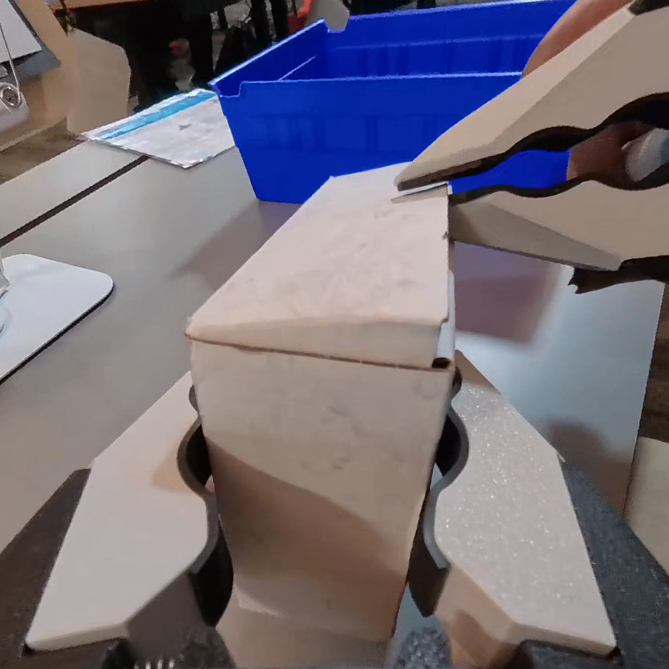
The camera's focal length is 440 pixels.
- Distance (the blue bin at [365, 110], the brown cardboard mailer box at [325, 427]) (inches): 13
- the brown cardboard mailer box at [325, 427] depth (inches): 3
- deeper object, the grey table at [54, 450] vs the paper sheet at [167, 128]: paper sheet
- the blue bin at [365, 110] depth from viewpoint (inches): 14
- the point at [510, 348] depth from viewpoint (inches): 11
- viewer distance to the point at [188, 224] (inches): 18
